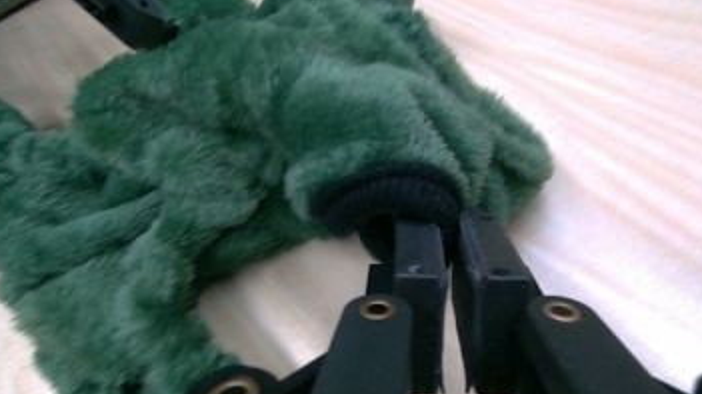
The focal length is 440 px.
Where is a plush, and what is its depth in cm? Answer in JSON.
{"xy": [305, 123], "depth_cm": 10.5}
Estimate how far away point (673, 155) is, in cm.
15.9
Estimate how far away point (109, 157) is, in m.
0.13
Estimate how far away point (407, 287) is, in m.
0.07
